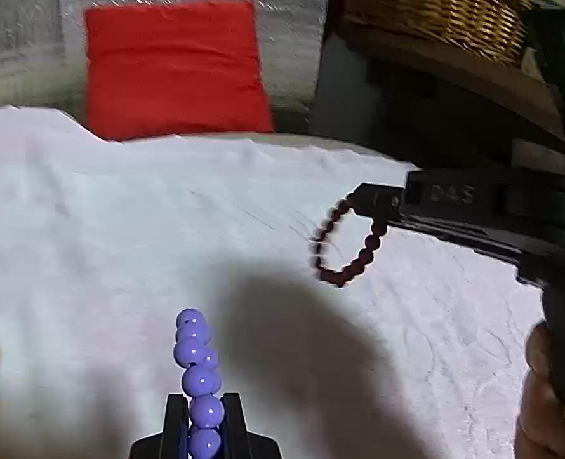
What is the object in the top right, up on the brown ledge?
A woven wicker basket
Does the gap between the lens and the surface at (x=282, y=12) exceed 16 in? (Y/N)
Y.
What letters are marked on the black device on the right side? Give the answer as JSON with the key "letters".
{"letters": "DAS"}
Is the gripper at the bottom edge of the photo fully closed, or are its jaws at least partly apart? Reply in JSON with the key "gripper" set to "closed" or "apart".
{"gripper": "apart"}
Relative to the surface at (x=312, y=379), how far back does the white cloth at pixel (x=82, y=223) sit? In inches, please. Reply in plain English.
Around 4.6 in, I think.
